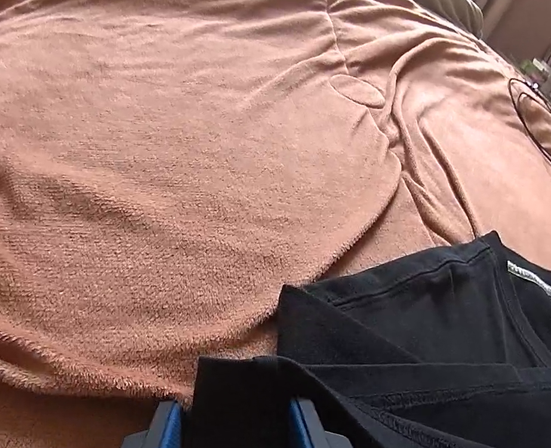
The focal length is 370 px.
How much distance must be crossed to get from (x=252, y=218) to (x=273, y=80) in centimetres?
14.1

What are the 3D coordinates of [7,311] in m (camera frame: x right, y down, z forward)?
(-0.093, 0.026, 0.101)

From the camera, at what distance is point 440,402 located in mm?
126

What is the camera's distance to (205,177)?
17.5cm

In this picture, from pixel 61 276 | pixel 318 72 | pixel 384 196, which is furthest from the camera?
pixel 318 72

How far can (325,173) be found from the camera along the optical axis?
211 millimetres

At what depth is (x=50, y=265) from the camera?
11.8 centimetres

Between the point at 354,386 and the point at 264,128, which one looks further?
the point at 264,128

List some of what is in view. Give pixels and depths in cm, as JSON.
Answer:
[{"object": "black T-shirt", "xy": [456, 371], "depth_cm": 14.1}, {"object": "brown blanket", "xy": [86, 144], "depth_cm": 16.6}]

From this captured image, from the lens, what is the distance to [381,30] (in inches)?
16.53

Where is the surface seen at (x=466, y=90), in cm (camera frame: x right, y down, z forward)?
(26.3, -19.8, 44.1)

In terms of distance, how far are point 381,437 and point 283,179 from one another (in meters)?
0.132

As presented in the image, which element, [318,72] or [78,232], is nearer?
[78,232]

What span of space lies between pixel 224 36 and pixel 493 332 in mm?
301

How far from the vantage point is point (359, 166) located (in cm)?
22.8

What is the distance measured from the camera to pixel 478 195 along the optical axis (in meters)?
0.270

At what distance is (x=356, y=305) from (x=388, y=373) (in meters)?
0.033

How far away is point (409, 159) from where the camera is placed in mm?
255
